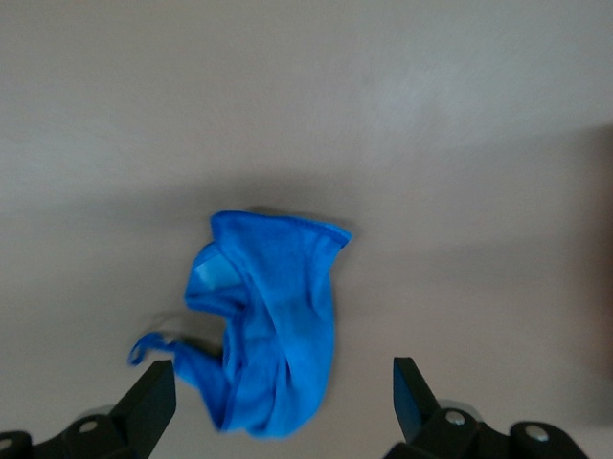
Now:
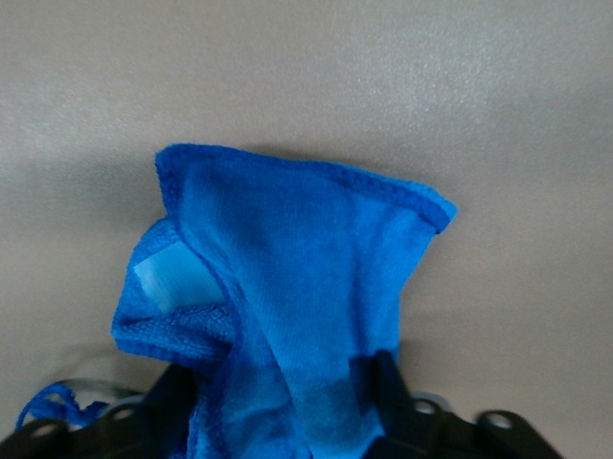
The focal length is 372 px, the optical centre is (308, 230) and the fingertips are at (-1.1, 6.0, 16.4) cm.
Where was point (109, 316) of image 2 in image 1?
[180, 295]
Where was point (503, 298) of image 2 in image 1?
[382, 277]
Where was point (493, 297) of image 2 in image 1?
[377, 277]
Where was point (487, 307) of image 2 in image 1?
[374, 281]
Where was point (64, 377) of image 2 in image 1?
[154, 330]
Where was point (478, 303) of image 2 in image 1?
[370, 279]
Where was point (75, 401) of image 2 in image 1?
[163, 340]
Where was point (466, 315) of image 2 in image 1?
[364, 285]
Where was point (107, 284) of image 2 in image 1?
[178, 278]
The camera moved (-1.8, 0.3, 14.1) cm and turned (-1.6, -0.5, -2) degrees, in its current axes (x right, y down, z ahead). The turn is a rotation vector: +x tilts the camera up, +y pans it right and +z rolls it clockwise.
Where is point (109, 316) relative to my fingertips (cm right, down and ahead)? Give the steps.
Match in image 1: (180, 295)
Lens distortion: small
Without the rotation = (180, 295) rotated by (1.6, 0.5, 2) degrees = (182, 280)
Shift in x = 182 - 109 = 73 px
Pixels from centre = 182 - 308 = -126 px
Depth = (focal length * move right - pixels from centre * move ahead) / shift = (372 * (-1.8) - (-126) * 14.1) / 73 = (-669.6 - (-1776.6)) / 73 = 1107 / 73 = 15.2 cm
Right of the camera = (x - centre x) * depth / focal length = (109 - 308) * 15.2 / 372 = -8.1 cm
Down from the camera = (y - centre y) * depth / focal length = (316 - 230) * 15.2 / 372 = 3.5 cm
Offset = (right, down, depth) - fingertips = (-8.1, 3.5, 15.2) - (-1.1, 6.0, 16.4) = (-7.0, -2.5, -1.2) cm
Between the fingers? no
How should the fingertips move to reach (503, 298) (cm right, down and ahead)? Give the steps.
Match in image 1: (382, 277)
Lens distortion: small
Without the rotation = (382, 277) rotated by (1.6, 0.5, 2) degrees = (384, 269)
Shift in x = 384 - 503 = -119 px
Pixels from centre = 384 - 308 = 76 px
Depth = (focal length * move right - pixels from centre * move ahead) / shift = (372 * (-1.8) - 76 * 14.1) / (-119) = (-669.6 - 1071.6) / (-119) = -1741.2 / (-119) = 14.6 cm
Right of the camera = (x - centre x) * depth / focal length = (503 - 308) * 14.6 / 372 = 7.7 cm
Down from the camera = (y - centre y) * depth / focal length = (298 - 230) * 14.6 / 372 = 2.7 cm
Offset = (right, down, depth) - fingertips = (7.7, 2.7, 14.6) - (-1.1, 6.0, 16.4) = (8.8, -3.3, -1.8) cm
Between the fingers? no
